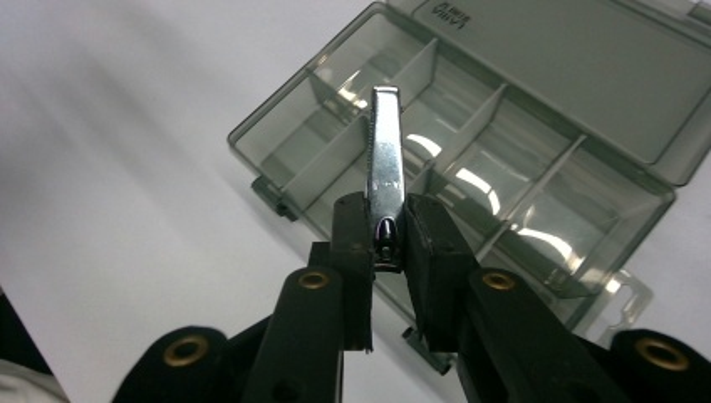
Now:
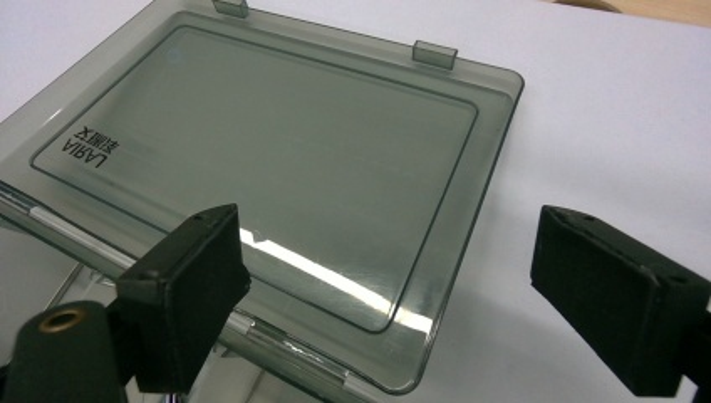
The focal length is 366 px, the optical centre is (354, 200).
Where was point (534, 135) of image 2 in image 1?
out of view
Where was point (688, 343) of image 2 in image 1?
on the gripper
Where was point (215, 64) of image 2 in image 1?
out of view
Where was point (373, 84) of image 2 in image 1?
[646, 25]
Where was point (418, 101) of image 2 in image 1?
[680, 45]
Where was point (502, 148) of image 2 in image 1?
out of view
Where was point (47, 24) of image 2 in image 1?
out of view
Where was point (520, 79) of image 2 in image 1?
out of view
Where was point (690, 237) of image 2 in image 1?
out of view
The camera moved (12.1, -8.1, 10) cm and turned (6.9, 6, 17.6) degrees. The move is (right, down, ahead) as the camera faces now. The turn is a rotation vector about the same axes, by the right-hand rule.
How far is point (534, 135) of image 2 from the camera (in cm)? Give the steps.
In image 1: out of view, so can't triangulate
Estimated depth: about 15.5 cm
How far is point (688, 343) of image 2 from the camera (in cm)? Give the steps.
In image 1: it moves with the camera, so can't triangulate
Estimated depth: about 6.1 cm
